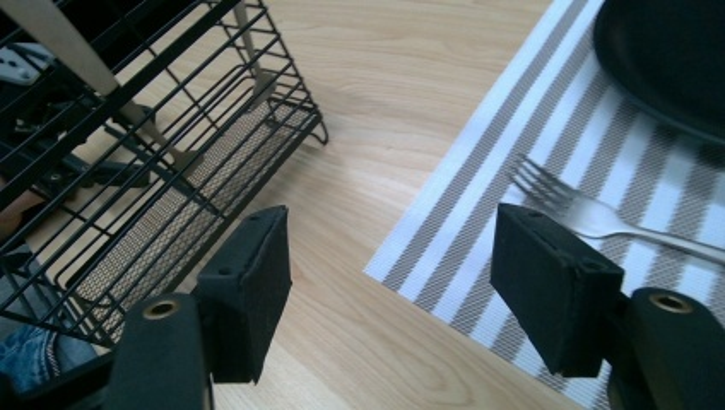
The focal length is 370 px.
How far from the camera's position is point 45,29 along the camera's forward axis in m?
0.129

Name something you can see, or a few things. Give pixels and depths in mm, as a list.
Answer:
- fork (590,212): 200 mm

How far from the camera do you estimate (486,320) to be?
18.9 centimetres

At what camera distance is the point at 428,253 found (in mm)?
219

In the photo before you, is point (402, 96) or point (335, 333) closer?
point (335, 333)

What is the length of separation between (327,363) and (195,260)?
0.105m

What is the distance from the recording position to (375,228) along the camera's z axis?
0.788 feet

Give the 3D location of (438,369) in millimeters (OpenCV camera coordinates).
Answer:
(38, 82, 184)

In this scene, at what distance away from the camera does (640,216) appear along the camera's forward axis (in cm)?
19.3

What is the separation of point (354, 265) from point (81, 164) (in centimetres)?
25.6

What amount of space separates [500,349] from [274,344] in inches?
4.92

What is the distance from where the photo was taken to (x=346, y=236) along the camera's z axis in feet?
0.798

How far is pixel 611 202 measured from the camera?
0.660ft

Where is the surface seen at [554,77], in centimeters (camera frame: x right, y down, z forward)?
(13.7, -9.0, 26.3)

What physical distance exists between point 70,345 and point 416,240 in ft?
1.092

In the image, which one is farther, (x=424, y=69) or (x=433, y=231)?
(x=424, y=69)

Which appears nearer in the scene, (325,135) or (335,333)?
(335,333)

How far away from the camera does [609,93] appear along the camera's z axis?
24.1 centimetres
